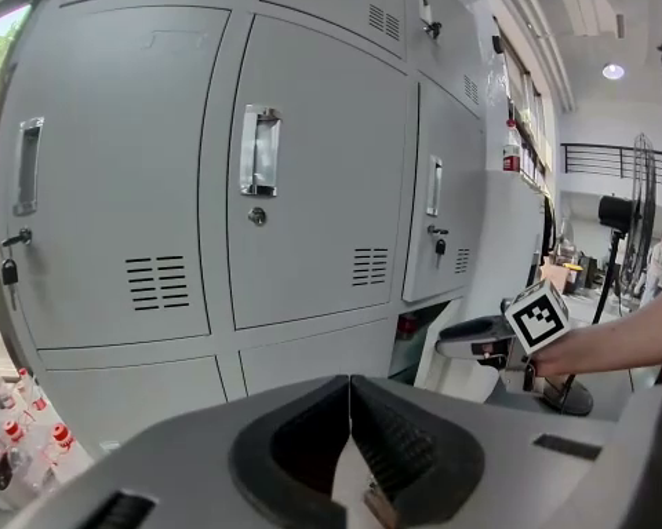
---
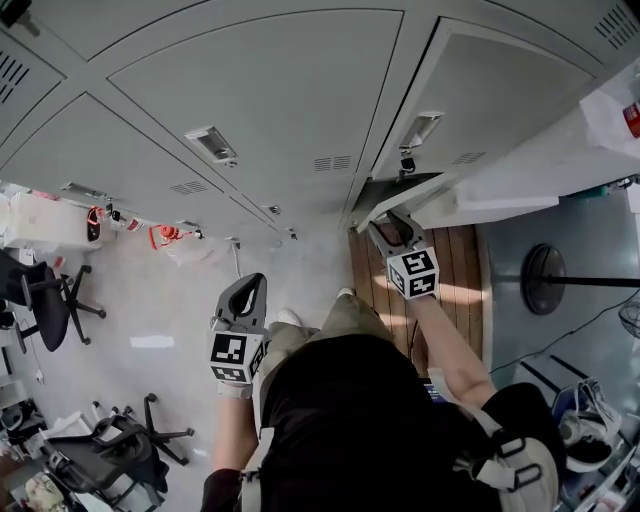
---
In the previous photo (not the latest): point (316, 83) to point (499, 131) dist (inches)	26.5
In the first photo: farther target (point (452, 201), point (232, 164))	point (452, 201)
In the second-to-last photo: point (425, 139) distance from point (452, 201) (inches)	5.7
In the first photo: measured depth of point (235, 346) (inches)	10.0
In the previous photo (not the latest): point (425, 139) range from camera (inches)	12.6
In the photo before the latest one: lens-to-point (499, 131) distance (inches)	20.0
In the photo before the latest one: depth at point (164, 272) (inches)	7.9
